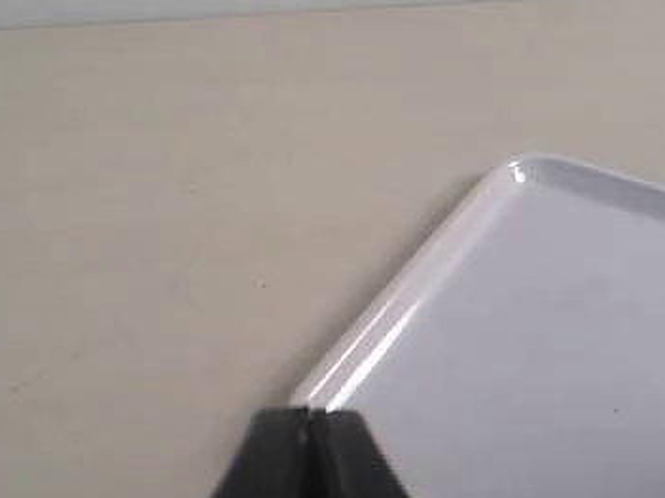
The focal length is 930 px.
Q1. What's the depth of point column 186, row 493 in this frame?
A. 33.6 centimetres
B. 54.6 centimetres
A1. A

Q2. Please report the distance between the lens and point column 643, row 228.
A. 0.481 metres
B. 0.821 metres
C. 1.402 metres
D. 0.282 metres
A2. A

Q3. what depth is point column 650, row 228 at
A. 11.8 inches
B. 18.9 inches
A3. B

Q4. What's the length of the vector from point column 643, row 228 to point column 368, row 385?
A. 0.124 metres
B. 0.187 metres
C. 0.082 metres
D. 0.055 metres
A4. B

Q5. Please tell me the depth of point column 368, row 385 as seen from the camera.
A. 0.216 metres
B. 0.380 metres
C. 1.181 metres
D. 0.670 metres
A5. B

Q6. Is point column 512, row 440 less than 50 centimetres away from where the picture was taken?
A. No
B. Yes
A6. B

